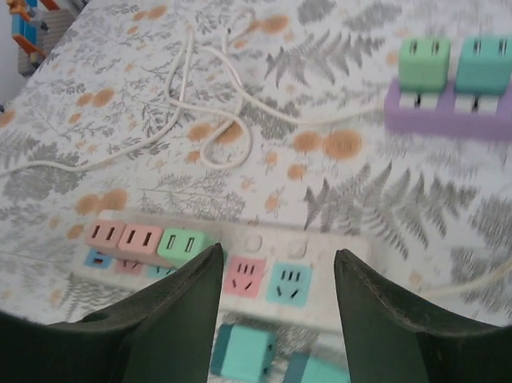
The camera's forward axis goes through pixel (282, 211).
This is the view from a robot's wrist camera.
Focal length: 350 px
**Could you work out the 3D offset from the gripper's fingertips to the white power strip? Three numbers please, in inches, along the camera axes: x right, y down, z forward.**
(0.0, 1.2, 5.7)

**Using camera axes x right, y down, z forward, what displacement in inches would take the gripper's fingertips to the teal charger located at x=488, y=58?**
(6.6, -5.6, 5.0)

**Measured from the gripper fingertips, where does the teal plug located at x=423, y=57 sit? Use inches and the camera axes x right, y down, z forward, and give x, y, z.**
(4.8, -5.9, 5.8)

